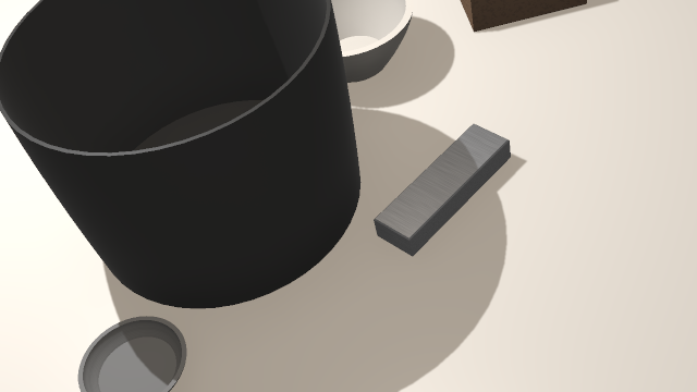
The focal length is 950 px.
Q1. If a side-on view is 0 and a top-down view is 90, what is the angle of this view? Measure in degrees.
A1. 47°

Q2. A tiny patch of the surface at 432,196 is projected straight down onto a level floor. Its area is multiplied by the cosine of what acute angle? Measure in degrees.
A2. 0°

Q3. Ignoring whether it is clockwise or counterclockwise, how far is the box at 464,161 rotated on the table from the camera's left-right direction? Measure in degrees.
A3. 47°

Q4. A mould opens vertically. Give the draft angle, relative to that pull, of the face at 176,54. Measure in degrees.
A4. 3°

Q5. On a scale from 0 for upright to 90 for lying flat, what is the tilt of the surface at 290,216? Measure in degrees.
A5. 4°

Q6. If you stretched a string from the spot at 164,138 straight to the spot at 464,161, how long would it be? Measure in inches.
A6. 8 in

